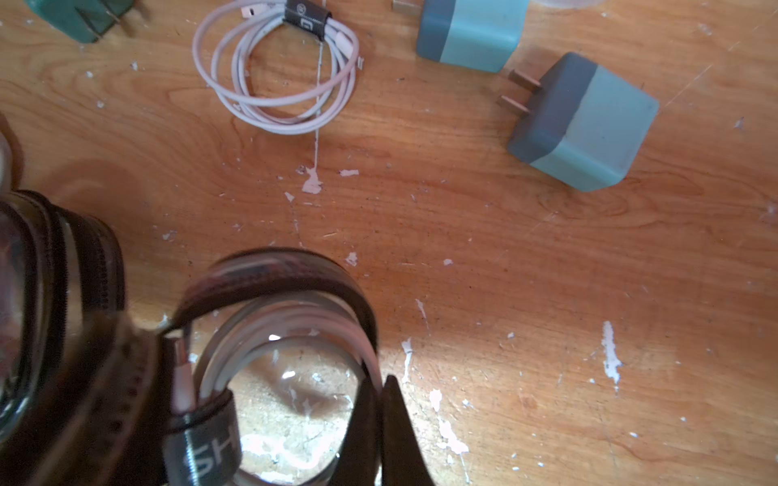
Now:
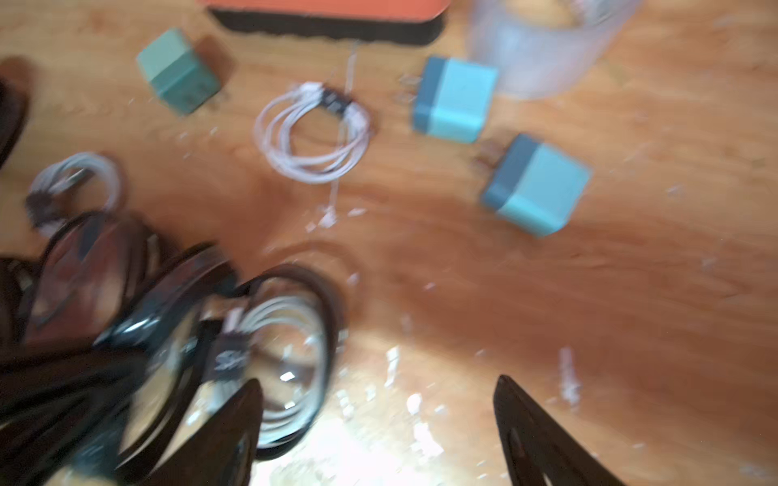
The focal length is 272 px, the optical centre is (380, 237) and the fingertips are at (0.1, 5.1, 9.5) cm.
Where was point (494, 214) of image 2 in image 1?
[527, 167]
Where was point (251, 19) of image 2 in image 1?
out of view
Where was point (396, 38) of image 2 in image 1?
out of view
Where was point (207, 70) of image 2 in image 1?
out of view
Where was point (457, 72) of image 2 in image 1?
out of view
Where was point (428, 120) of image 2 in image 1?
[443, 41]
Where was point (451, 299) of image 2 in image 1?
[473, 276]
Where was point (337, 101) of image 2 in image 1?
[309, 16]
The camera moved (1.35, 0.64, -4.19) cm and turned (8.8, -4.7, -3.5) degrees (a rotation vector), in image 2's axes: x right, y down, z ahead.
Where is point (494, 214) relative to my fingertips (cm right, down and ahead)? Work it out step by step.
Match in image 1: (527, 167)
Lens distortion: small
Without the rotation = (527, 167) rotated by (-8.8, 4.7, 3.5) degrees = (556, 218)
Shift in x = 556 − 494 = 62 px
Pixels from centre = 556 − 380 = 176 px
Depth = (focal length × move right − pixels from centre × move ahead) / shift = (272 × 1.35 − 176 × (-4.19)) / 62 = (367.2 − (-737.44)) / 62 = 1104.64 / 62 = 17.8 cm
Right of the camera = (x − centre x) × depth / focal length = (494 − 380) × 17.8 / 272 = 7.5 cm
Down from the camera = (y − centre y) × depth / focal length = (214 − 237) × 17.8 / 272 = -1.5 cm
Offset = (right, down, depth) − fingertips = (7.5, -1.5, 17.8) − (0.1, 5.1, 9.5) = (7.4, -6.6, 8.3) cm
Is that point where the fingertips would close? no
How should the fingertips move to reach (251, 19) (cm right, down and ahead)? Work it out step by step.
Match in image 1: out of view, so can't triangulate
Depth by eye ≈ 21.3 cm
Right of the camera ≈ -10.1 cm
Down from the camera ≈ -15.9 cm
Offset = (right, down, depth) − fingertips = (-10.1, -15.9, 21.3) − (0.1, 5.1, 9.5) = (-10.2, -21.0, 11.8) cm
Is that point where the fingertips would close? no
